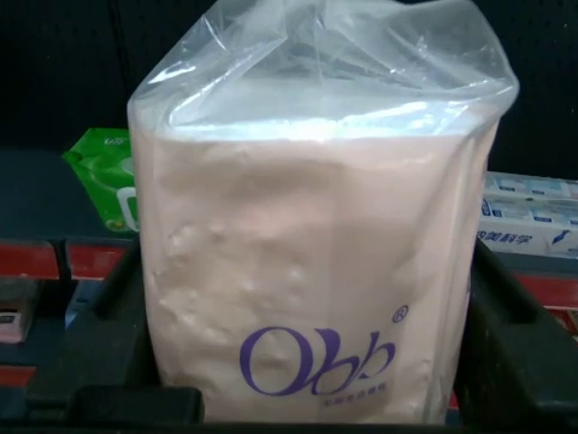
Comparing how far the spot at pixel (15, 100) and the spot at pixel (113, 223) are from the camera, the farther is the spot at pixel (15, 100).
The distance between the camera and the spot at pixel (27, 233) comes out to 0.404 m.
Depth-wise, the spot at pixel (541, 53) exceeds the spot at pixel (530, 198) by 0.124 m.
